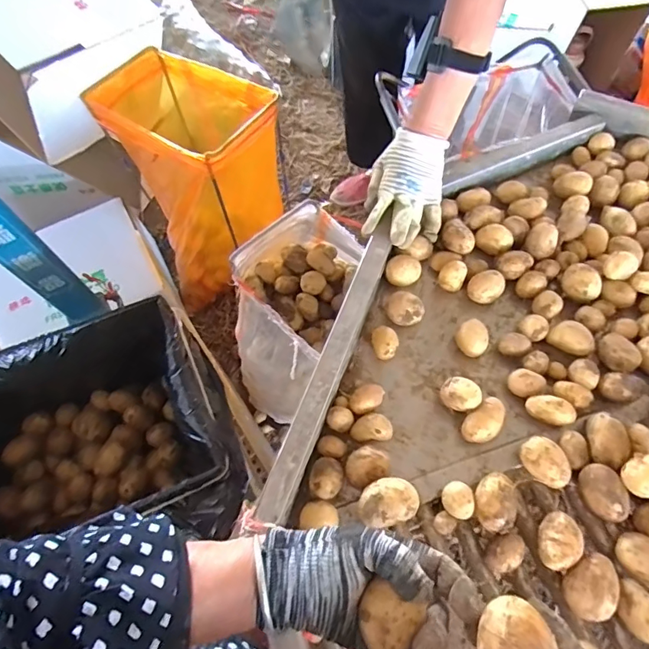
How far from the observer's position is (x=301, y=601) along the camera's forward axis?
0.311m

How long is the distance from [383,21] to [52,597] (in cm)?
102.3

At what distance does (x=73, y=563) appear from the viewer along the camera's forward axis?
0.935ft

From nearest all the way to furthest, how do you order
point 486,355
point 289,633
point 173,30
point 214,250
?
point 289,633 → point 486,355 → point 214,250 → point 173,30

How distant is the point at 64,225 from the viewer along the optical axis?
3.895 ft

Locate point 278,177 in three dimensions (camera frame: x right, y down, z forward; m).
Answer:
(-0.105, -0.337, 1.050)

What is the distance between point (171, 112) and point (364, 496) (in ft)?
3.290

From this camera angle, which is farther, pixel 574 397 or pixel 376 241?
pixel 376 241

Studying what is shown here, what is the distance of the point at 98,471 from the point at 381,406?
501 millimetres

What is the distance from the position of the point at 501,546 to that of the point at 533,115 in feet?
2.488

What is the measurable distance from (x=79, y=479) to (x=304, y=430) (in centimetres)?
48.4

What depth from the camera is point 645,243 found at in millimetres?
596

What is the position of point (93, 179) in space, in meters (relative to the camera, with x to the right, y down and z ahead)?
(-0.526, -0.330, 1.046)

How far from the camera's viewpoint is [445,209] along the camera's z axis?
2.031 ft

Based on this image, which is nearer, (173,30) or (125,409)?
(125,409)

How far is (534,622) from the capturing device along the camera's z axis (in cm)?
27.0

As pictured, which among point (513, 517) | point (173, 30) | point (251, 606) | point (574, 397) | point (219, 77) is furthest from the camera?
point (173, 30)

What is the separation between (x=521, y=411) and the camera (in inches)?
20.05

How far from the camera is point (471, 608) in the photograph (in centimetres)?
29.8

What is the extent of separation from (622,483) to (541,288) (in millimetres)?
235

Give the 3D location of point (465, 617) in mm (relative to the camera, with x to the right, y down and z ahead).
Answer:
(92, 191, 299)

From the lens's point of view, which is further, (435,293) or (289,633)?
(435,293)

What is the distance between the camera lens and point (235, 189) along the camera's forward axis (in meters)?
0.945
